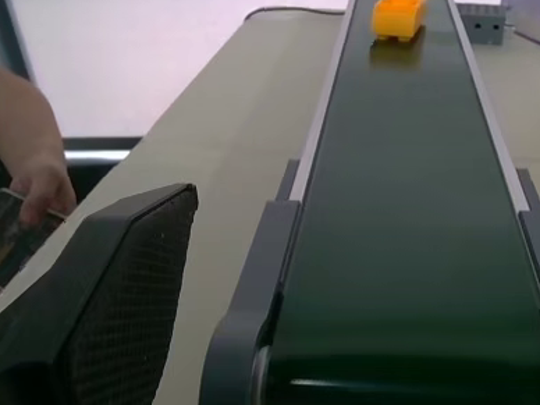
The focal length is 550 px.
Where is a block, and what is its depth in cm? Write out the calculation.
Pixel: (397, 18)
Edge pixels: (374, 13), (422, 18)
Apparent span = √((422 - 374)² + (18 - 13)²) = 48 px
Real span ≈ 3.6 cm
Distance from the camera = focal length × real span / apparent span = 550 × 3.6 / 48 = 41.2 cm
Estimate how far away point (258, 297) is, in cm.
17.0
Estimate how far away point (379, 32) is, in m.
0.404
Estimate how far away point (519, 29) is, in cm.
62.7
